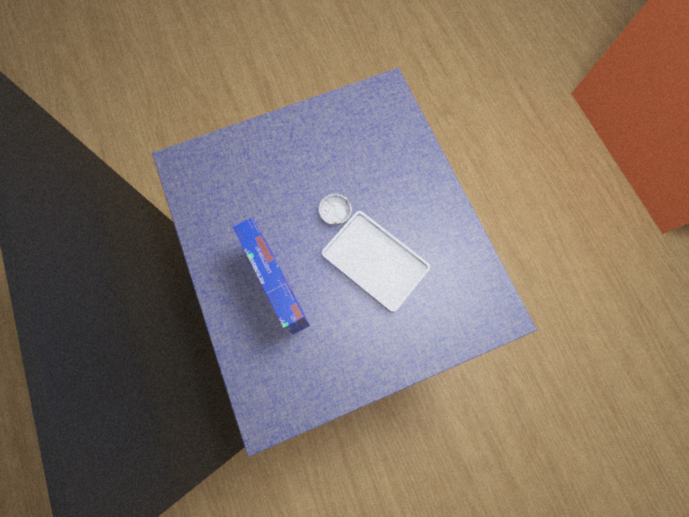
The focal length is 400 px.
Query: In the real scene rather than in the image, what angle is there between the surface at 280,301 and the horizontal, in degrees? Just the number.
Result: 0
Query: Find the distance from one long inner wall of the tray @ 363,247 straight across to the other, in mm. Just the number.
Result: 129
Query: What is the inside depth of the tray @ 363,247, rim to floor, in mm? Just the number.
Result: 16
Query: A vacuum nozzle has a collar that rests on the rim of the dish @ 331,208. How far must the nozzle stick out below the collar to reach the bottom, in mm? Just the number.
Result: 20
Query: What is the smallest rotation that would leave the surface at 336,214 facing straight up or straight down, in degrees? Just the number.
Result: 2
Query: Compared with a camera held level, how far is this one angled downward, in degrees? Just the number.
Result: 75
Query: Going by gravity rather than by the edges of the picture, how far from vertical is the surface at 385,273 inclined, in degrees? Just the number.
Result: 90
